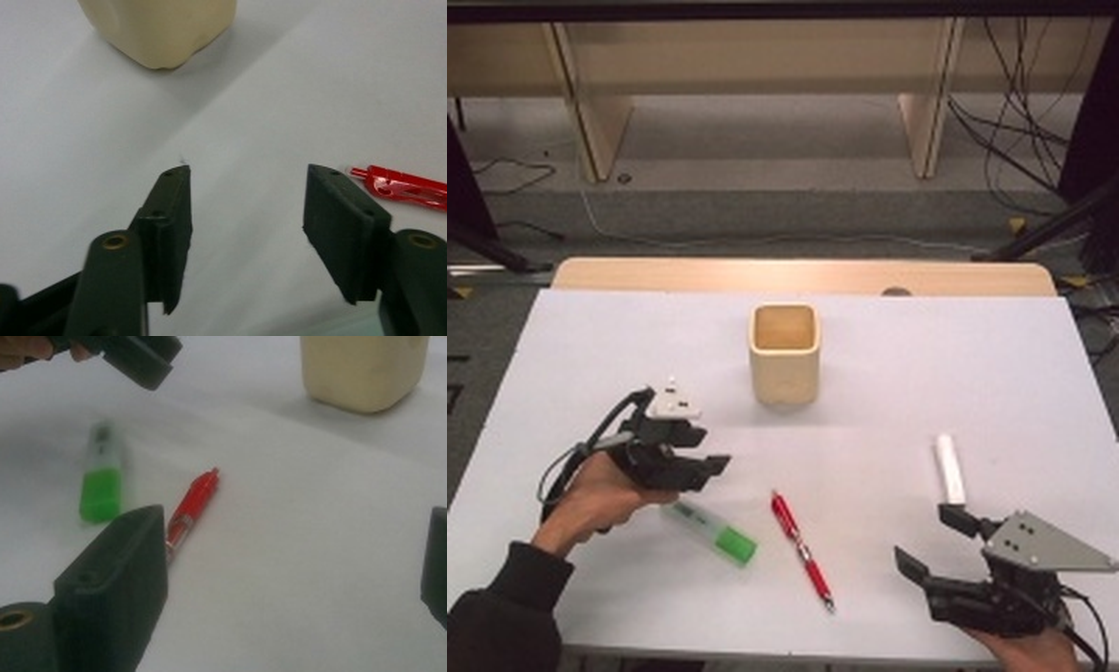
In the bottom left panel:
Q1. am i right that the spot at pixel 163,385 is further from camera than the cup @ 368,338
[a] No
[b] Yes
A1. [b]

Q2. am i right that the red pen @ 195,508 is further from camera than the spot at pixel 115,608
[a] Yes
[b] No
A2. [a]

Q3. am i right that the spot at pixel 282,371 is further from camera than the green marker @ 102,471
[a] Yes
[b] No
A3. [a]

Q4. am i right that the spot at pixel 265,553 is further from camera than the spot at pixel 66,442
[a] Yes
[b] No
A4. [b]

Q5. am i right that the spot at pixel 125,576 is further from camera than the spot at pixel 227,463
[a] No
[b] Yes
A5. [a]

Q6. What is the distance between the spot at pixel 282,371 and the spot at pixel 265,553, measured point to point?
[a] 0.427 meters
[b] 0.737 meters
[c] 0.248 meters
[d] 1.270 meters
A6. [c]

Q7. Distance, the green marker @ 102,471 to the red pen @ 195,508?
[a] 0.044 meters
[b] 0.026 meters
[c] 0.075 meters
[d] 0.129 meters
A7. [c]

